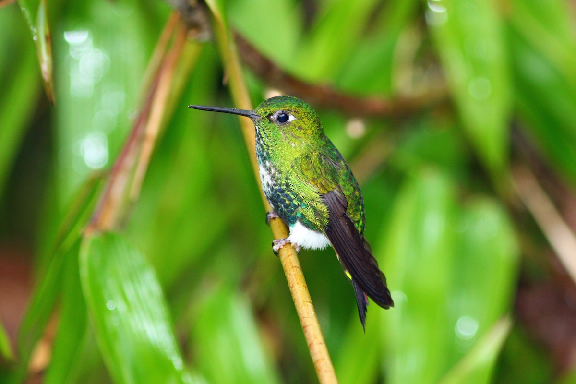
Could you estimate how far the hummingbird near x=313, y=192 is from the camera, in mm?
244 millimeters
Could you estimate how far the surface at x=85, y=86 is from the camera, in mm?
327 millimeters
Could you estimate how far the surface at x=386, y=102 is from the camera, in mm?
342 millimeters
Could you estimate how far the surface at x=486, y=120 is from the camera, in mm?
306 millimeters
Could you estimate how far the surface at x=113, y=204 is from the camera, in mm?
255 millimeters
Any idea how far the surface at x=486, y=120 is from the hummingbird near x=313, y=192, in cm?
9.0 centimeters
